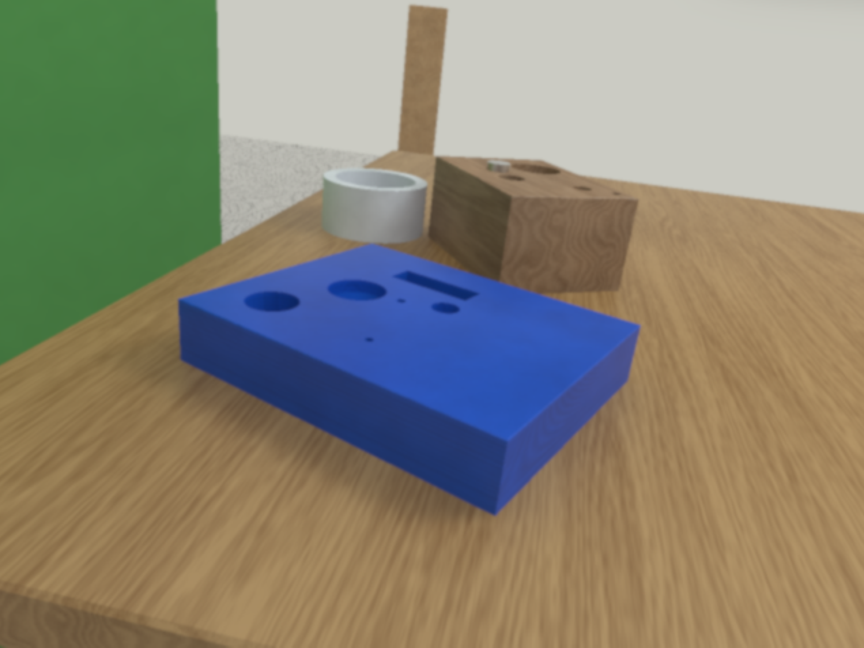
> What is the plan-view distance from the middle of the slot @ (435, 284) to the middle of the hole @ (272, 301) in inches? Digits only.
4.0
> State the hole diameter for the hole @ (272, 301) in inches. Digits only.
1.2
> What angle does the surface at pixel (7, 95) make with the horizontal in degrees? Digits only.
90
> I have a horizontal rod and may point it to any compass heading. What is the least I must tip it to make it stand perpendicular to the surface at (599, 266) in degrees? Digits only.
0
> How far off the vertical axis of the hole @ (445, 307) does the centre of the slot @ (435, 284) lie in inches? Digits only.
1.5
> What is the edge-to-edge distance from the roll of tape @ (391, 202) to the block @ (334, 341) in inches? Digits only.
4.9
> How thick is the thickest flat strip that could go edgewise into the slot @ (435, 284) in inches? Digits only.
0.7
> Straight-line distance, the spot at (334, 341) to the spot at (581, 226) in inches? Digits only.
10.4
